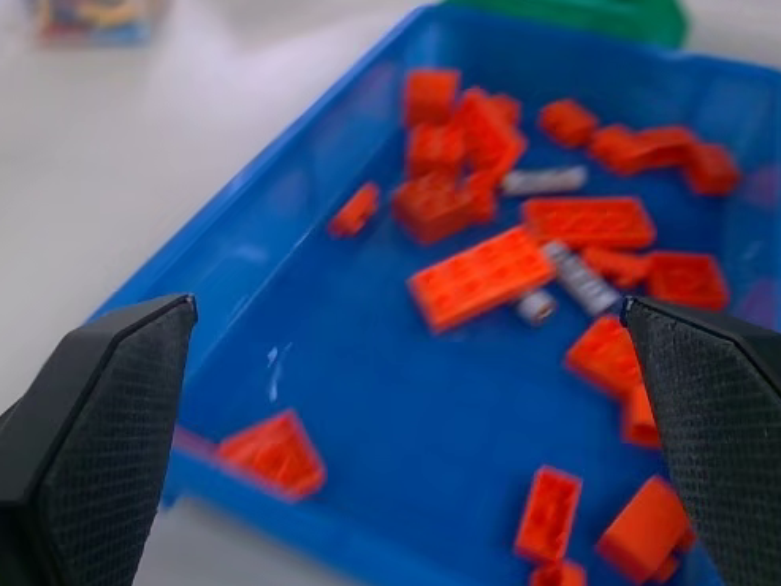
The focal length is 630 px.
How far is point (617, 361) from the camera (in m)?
0.26
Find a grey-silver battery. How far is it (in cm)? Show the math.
Position in the image: (577, 277)
Edges: (544, 245), (608, 309)
Size in pixels = √((608 - 544)² + (309 - 245)²) = 91 px
Physical size ≈ 4.4 cm
Distance = focal length × physical size / size in pixels = 630 × 4.4 / 91 = 30.5 cm
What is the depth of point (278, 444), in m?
0.23
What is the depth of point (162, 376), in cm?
8.6
